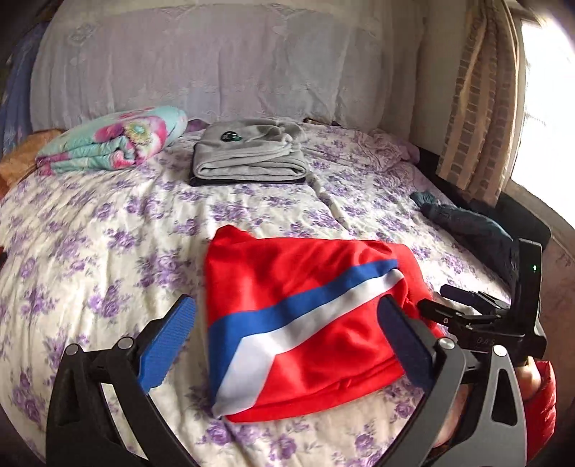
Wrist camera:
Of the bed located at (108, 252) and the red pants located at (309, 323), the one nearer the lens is the red pants.
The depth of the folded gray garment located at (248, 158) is 42.7 cm.
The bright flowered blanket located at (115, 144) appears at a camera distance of 38.1 cm.
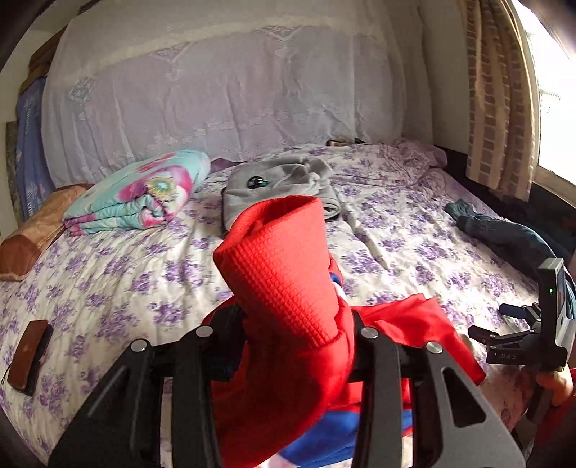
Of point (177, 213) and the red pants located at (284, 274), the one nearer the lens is the red pants located at (284, 274).
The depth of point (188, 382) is 5.1 cm.
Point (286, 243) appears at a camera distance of 6.8 cm.
